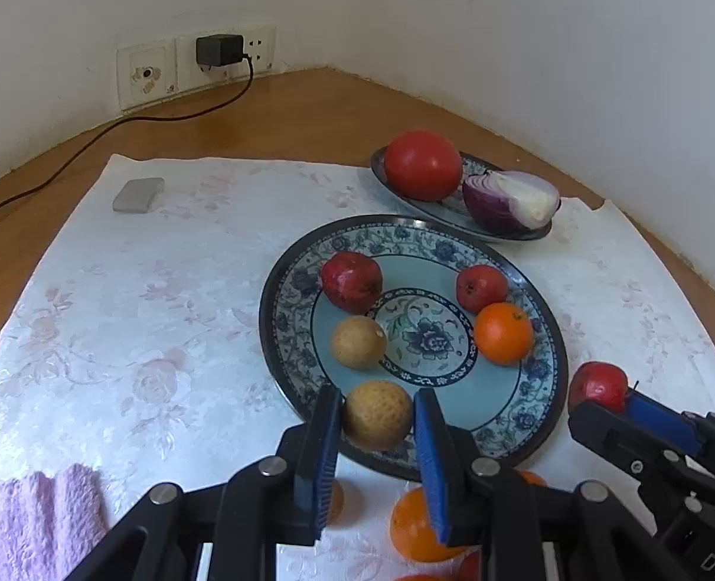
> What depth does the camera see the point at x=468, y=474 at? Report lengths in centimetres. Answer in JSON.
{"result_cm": 7.3}
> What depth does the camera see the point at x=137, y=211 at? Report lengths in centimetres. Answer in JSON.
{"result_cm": 23.5}
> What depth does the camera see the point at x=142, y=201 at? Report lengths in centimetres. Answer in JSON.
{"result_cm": 24.0}
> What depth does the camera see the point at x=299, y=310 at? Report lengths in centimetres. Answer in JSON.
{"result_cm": 19.0}
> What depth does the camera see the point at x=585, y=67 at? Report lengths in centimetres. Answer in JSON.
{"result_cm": 36.5}
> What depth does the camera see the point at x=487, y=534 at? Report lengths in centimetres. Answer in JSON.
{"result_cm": 5.7}
